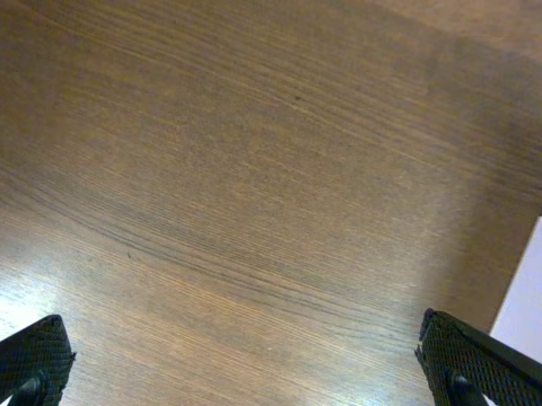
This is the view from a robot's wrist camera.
The image puts point x=169, y=88 at a depth of 0.313 meters.
The segment joining point x=117, y=113 and point x=283, y=157 has a length of 0.151 meters.
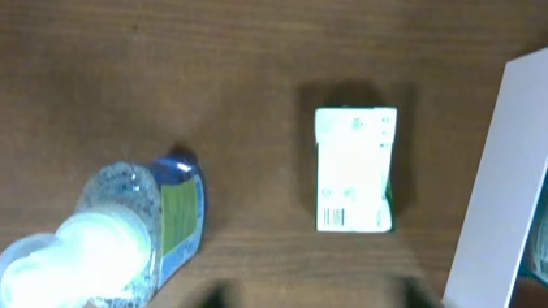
The image puts point x=439, y=39 at a depth of 0.303 meters.
The segment joining point x=184, y=237 and point x=375, y=242 has a length of 0.141 meters.
